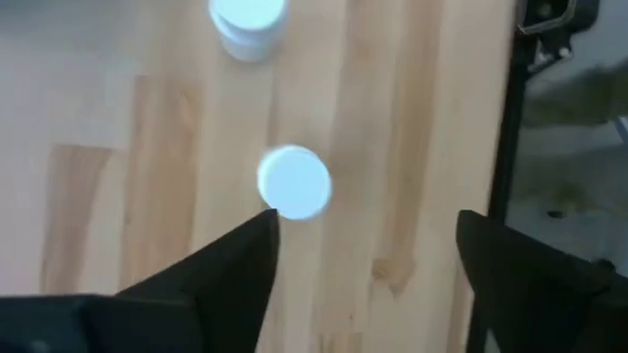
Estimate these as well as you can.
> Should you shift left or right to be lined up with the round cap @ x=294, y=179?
Left.
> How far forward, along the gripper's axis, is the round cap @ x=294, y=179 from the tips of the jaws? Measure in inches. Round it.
Looks like 3 in.
